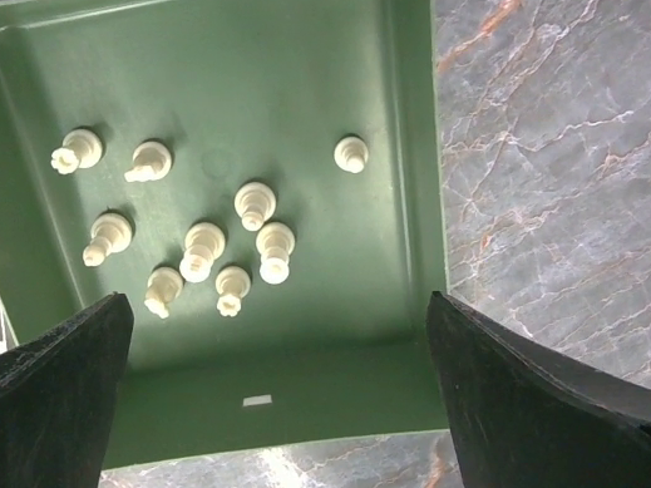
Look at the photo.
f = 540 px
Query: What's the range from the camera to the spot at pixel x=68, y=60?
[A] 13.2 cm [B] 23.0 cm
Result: B
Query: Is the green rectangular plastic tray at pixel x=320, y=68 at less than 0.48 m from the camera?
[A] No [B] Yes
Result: B
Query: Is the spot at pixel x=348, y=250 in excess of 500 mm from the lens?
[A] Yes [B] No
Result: B
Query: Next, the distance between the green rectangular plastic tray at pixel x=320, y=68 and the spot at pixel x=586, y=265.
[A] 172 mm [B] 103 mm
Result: A
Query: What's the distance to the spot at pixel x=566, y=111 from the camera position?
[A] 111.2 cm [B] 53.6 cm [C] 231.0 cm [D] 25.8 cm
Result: D
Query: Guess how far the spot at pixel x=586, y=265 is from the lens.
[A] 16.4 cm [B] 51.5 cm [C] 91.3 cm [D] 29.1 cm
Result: D
